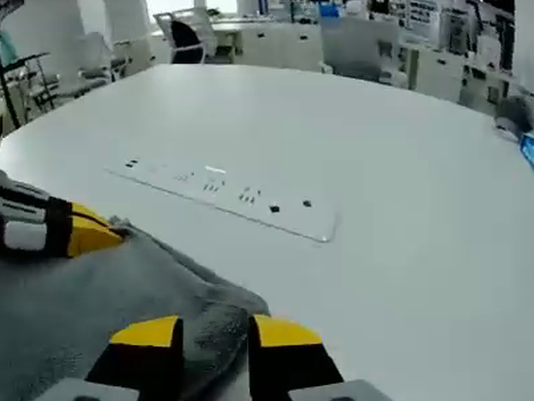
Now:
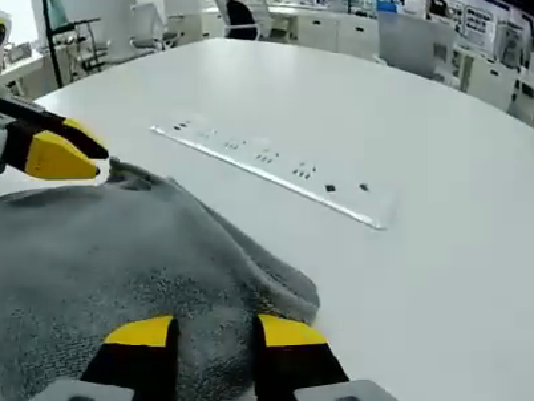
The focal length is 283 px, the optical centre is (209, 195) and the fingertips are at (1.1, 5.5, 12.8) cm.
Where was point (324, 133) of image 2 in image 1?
[268, 155]
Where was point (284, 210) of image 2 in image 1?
[233, 235]
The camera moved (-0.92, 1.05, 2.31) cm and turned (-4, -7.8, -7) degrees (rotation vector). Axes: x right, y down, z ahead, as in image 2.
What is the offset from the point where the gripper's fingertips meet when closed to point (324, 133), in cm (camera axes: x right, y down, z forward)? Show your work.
Same point in image 1: (268, 155)
Lens distortion: too large to triangulate
Depth ≈ 31.1 cm
Right of the camera ≈ 13.7 cm
Down from the camera ≈ -7.4 cm
From the fingertips = (right, down, depth) − fingertips = (13.7, -7.4, 31.1) − (1.1, 5.5, 12.8) = (12.6, -12.9, 18.3) cm
If I closed now, would that point be between the fingertips? no
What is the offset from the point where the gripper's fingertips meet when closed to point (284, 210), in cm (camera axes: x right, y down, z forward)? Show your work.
Same point in image 1: (233, 235)
Lens distortion: too large to triangulate
Depth ≈ 22.0 cm
Right of the camera ≈ 6.0 cm
Down from the camera ≈ 1.2 cm
From the fingertips = (right, down, depth) − fingertips = (6.0, 1.2, 22.0) − (1.1, 5.5, 12.8) = (4.9, -4.3, 9.2) cm
If I closed now, would that point be between the fingertips? no
